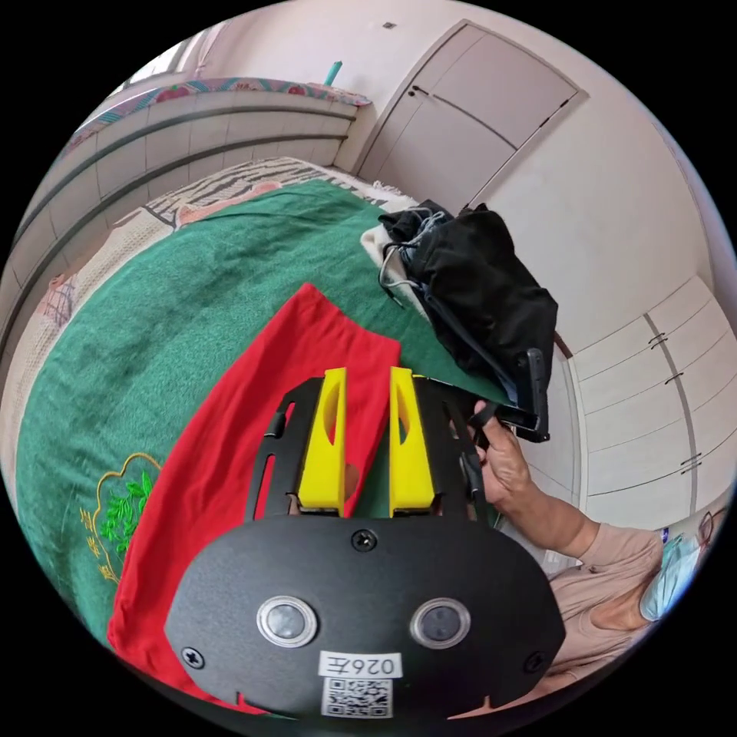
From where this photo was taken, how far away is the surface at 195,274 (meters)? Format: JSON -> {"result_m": 0.291}
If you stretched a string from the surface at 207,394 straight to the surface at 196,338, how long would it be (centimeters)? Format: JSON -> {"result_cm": 9.8}
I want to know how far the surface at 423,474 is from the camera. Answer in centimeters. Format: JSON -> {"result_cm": 7.1}
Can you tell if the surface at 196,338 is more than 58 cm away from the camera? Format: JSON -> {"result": false}
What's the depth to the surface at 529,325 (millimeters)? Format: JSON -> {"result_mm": 455}
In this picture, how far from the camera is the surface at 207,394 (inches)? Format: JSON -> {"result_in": 9.9}
